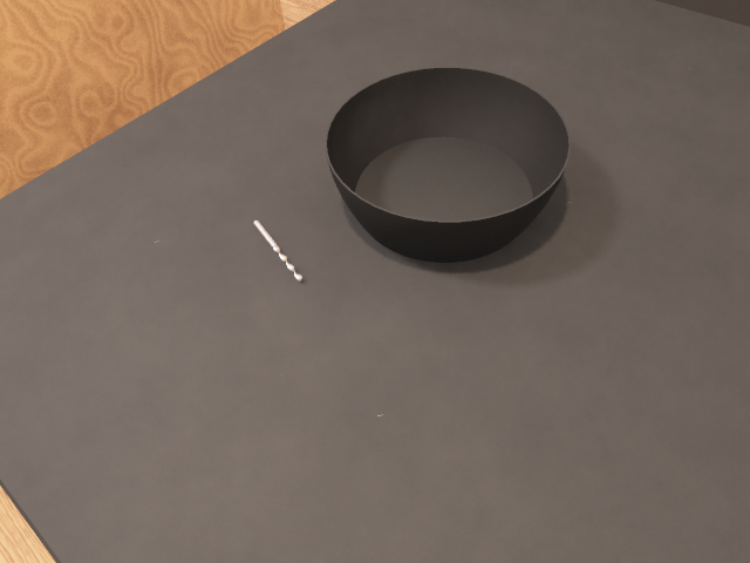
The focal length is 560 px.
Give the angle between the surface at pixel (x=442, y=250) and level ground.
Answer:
72 deg
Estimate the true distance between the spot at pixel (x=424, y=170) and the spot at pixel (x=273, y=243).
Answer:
118 millimetres
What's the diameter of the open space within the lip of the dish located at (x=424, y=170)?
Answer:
144 millimetres
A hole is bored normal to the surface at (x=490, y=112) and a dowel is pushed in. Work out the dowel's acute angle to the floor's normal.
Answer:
73 deg
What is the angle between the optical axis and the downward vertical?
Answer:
38 deg
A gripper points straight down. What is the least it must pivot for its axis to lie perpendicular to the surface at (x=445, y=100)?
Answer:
75 deg
